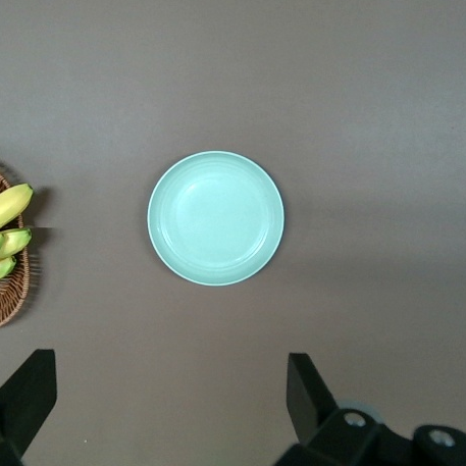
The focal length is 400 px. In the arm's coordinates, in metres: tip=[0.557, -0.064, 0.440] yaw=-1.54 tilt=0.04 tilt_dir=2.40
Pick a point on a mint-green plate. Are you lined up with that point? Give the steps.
Mint-green plate: at (215, 205)
Going straight down, the gripper lands at: (198, 232)
Offset right in the picture ≈ 0.025 m
Offset up in the picture ≈ 0.040 m
Picture right, in the arm's axes = (cos(yaw), sin(yaw)) = (cos(-1.54), sin(-1.54)) = (0.031, -1.000)
Picture up, in the arm's axes = (-sin(yaw), cos(yaw)) = (1.000, 0.031)
Move = offset right × picture right + offset up × picture up = 0.025 × (0.031, -1.000) + 0.040 × (1.000, 0.031) = (0.041, -0.024) m
Target = tip + move = (0.557, -0.064) + (0.041, -0.024) = (0.598, -0.088) m
Length of the move = √(0.041² + (-0.024)²) = 0.048 m
Lined up (within 0.02 m)? 0.048 ≥ 0.02, so no
